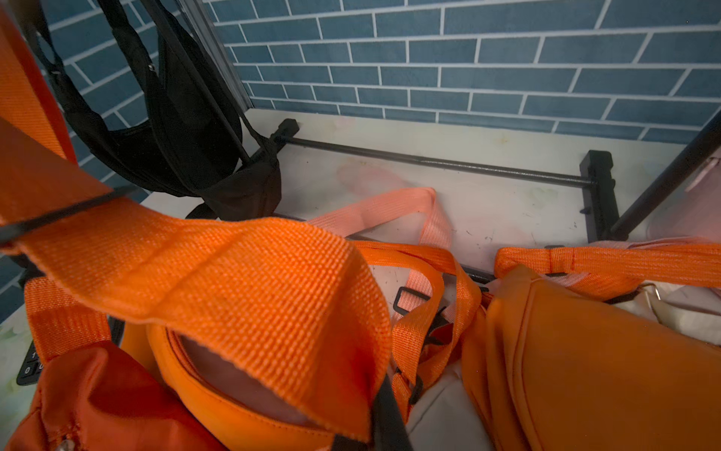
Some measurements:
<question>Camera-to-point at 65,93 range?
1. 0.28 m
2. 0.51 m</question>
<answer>1. 0.28 m</answer>
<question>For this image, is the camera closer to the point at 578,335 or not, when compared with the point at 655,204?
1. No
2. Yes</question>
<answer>2. Yes</answer>
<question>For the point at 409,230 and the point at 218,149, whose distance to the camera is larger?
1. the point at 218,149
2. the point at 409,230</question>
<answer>1. the point at 218,149</answer>
